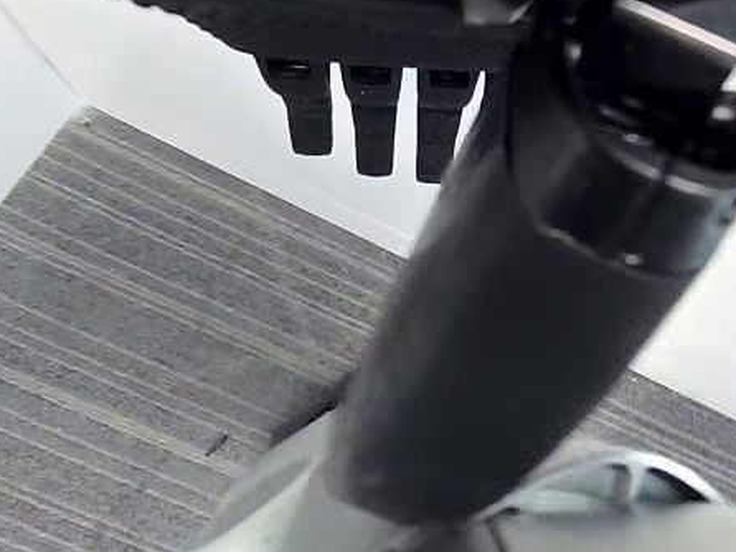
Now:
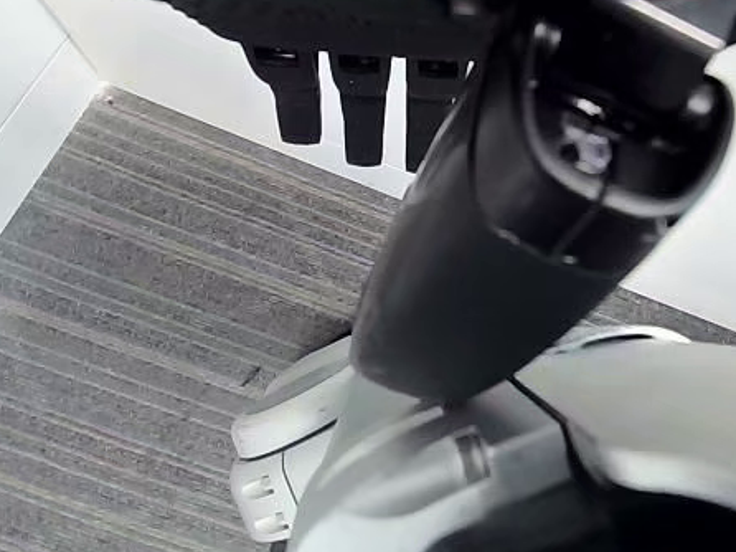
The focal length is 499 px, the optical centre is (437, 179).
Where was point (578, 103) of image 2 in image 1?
moved
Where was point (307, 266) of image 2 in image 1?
[290, 324]
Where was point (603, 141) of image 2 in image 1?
moved
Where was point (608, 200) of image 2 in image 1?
moved
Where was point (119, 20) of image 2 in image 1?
[105, 61]
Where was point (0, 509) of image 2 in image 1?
out of view
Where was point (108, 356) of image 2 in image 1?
[59, 414]
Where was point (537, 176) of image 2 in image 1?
moved
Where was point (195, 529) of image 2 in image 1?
out of view
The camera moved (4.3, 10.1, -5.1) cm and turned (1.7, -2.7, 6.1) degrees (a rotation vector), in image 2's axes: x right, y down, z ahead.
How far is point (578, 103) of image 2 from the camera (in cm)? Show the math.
In image 1: it moved, so can't triangulate
Depth ~ 5.8 cm
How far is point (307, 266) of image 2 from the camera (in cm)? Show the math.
In image 1: (290, 324)
Lens distortion: small
With the camera's turn undone = (290, 324) rotated by (-1.7, 2.7, -6.1) degrees = (331, 352)
Parallax in y = 352 - 266 = 86 px
Pixels from centre = 352 - 179 = 173 px
Depth = (focal length * move down - pixels from centre * move ahead) / parallax = (499 * 10.1 - 173 * (-5.1)) / 86 = (5039.9 - (-882.3)) / 86 = 5922.2 / 86 = 68.9 cm
